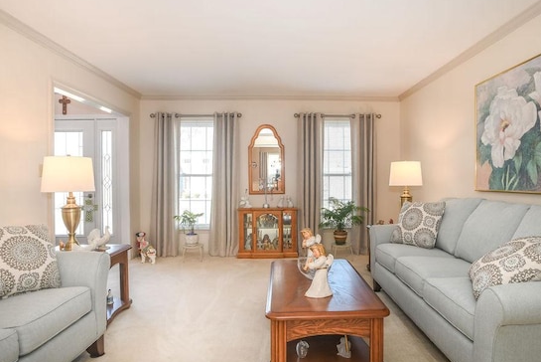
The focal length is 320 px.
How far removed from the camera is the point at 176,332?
2.53 meters

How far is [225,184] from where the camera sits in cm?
502

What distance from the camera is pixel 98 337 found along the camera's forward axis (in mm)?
2203

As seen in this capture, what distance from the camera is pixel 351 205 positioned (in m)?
4.72

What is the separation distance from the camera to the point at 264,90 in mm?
4785

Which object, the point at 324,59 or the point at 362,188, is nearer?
the point at 324,59

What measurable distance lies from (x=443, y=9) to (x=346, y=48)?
0.96m

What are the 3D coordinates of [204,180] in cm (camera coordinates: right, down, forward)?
(-103, -1, 520)

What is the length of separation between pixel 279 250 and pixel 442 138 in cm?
270

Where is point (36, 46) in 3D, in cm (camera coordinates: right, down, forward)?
(-206, -118, 296)

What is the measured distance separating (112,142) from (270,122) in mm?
2438

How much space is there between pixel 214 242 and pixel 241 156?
1384mm

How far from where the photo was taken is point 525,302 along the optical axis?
1428mm

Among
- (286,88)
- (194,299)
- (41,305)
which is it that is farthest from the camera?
(286,88)

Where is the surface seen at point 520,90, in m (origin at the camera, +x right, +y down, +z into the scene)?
(2.06, -0.74, 2.58)

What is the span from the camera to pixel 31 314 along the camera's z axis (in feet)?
5.61

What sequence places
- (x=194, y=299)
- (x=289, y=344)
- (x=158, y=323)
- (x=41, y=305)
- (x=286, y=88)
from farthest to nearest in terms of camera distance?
(x=286, y=88)
(x=194, y=299)
(x=158, y=323)
(x=289, y=344)
(x=41, y=305)

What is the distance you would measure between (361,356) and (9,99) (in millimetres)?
3227

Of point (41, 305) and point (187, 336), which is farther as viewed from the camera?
point (187, 336)

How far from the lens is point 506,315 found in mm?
1423

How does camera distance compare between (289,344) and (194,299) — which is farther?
(194,299)

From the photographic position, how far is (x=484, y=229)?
8.24ft

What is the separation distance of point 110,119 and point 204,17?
3143mm
